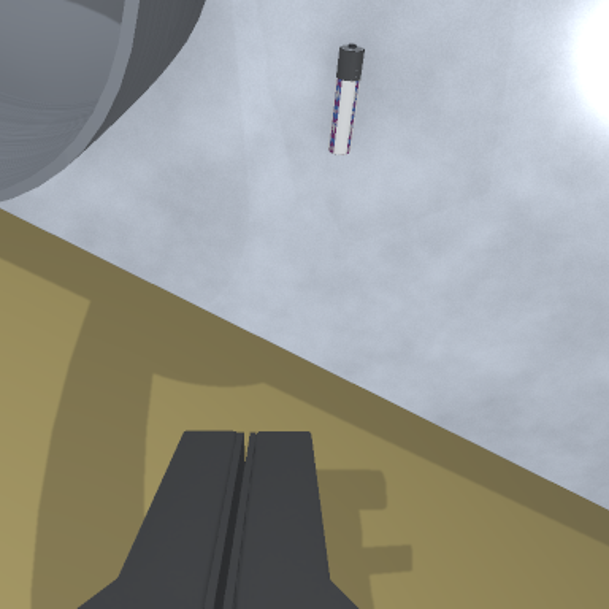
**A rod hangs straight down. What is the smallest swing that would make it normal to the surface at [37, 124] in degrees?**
87

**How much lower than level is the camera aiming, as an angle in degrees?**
53

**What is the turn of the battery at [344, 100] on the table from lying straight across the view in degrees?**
85

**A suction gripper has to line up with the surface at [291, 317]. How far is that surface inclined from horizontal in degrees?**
0

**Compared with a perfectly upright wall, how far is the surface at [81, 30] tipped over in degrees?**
90

